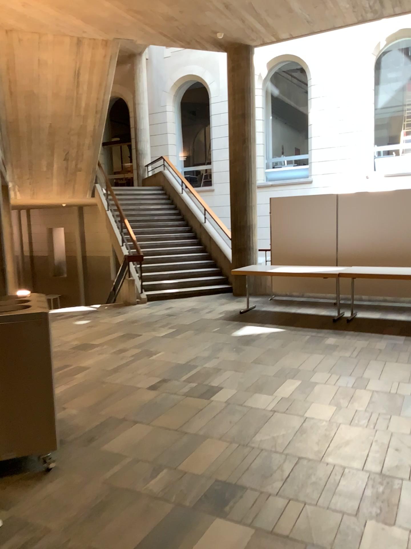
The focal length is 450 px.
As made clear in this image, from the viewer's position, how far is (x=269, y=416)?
11.5ft

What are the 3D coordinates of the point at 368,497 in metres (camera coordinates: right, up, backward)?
(0.88, -1.23, -2.45)

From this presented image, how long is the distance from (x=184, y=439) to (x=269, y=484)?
764mm

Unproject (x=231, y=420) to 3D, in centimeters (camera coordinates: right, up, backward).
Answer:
(20, -115, -345)

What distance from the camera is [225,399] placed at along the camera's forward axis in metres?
3.86

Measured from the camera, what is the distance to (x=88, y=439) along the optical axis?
3205 millimetres

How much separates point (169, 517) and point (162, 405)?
4.71ft

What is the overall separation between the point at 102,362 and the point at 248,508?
289 centimetres

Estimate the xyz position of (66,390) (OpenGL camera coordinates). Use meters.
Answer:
(-1.27, -1.11, -4.16)

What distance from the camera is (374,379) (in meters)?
4.14

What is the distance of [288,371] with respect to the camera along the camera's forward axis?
14.6 feet

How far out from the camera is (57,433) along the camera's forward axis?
3.31 metres

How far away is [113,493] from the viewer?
101 inches

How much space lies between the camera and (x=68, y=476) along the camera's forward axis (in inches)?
108

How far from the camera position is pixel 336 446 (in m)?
3.01
